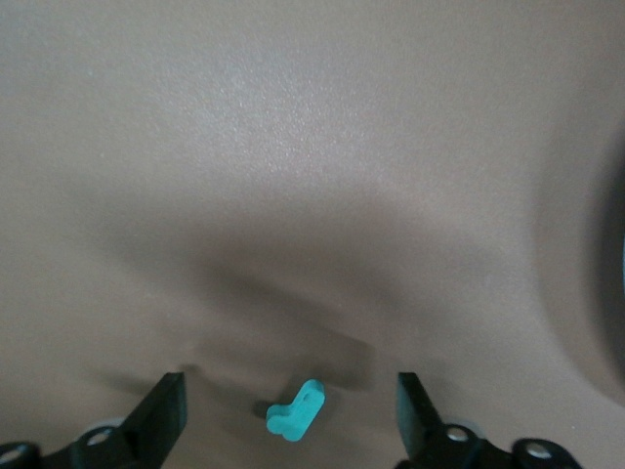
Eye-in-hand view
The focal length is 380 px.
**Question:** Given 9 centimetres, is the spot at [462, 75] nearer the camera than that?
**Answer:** No.

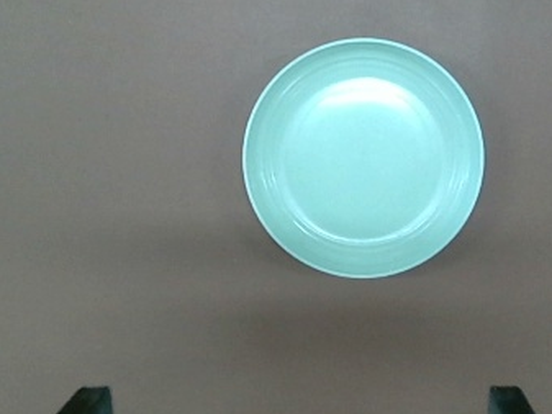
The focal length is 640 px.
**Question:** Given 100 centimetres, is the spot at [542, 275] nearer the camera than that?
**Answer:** Yes.

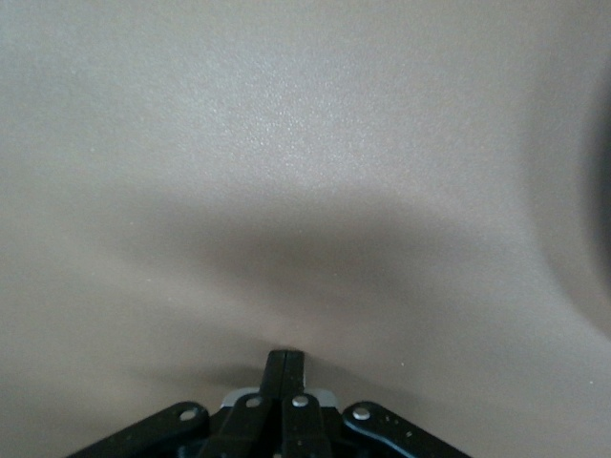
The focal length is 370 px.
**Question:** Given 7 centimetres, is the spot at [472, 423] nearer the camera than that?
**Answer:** No.

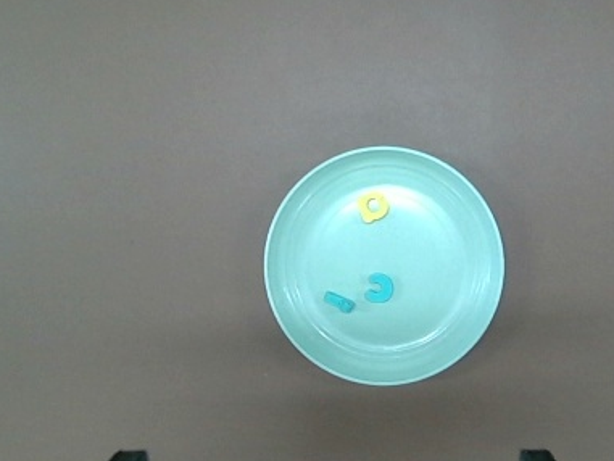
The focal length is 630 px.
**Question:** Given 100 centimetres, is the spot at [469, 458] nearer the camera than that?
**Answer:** Yes.

